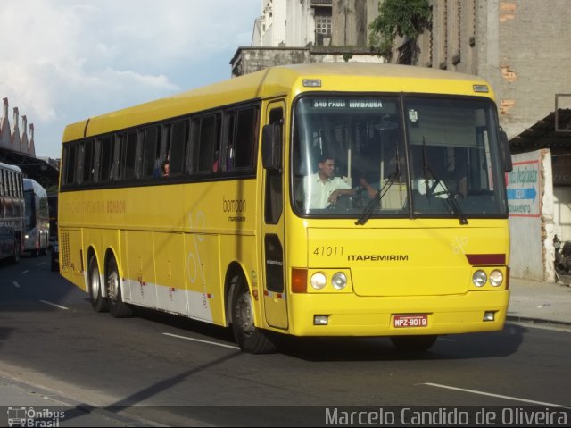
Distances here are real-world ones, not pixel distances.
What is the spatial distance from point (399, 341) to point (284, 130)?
11.7ft

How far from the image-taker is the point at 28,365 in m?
13.1

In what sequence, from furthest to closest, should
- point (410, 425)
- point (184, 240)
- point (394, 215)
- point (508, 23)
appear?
point (508, 23) → point (184, 240) → point (394, 215) → point (410, 425)

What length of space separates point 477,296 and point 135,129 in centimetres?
783

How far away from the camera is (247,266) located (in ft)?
45.5

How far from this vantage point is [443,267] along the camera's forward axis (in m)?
12.7

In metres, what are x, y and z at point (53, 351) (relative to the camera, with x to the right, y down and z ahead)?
(-2.92, 1.73, 14.59)

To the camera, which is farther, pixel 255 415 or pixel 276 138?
pixel 276 138

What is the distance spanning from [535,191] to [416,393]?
1956 cm

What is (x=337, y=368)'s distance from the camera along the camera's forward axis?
12898 millimetres

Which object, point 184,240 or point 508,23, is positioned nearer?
point 184,240

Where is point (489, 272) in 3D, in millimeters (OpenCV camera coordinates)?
(2279, 658, 12969)

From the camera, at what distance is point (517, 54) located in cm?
3447

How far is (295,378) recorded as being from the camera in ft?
39.5

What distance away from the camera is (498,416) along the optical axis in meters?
9.60

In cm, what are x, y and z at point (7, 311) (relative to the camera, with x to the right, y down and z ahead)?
(-505, 177, 2109)

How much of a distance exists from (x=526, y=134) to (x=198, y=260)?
54.3 ft

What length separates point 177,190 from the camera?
16.5m

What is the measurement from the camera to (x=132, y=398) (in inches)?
415

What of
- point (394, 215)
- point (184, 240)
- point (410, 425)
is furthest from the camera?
point (184, 240)

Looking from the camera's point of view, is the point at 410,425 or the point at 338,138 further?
the point at 338,138

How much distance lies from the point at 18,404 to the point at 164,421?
137 cm

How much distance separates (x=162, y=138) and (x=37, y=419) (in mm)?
8836
